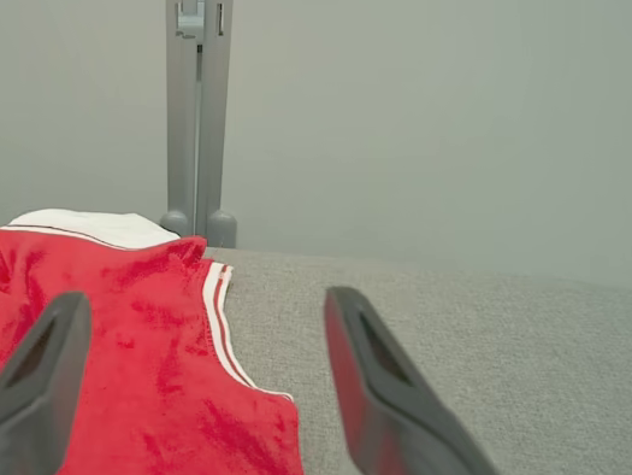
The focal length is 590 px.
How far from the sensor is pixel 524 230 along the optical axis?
2.538 ft

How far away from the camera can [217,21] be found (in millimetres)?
584

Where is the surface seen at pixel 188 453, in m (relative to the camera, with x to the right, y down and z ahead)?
(-0.056, 0.097, 0.256)

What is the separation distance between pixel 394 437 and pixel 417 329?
319 millimetres

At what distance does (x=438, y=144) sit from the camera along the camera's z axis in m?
0.708

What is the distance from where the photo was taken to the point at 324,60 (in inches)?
25.49

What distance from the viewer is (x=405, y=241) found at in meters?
0.766

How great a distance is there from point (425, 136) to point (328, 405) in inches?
17.70

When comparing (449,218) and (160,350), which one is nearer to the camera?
(160,350)

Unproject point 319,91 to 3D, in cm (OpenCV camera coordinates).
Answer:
(0.2, -15.8, 66.5)

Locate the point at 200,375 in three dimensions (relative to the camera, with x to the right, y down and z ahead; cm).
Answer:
(-5.8, 7.0, 29.2)

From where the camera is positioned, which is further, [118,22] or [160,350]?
[118,22]

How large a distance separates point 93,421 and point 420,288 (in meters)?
0.258

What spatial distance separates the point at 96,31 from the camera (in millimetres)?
607

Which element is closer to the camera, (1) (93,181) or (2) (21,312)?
(2) (21,312)

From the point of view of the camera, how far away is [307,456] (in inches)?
11.11

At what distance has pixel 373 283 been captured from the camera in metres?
0.442

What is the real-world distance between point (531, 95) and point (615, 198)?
0.170 m

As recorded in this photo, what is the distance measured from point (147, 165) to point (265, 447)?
19.58 inches

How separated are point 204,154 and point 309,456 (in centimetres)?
43.8

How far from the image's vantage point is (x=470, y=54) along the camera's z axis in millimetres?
665
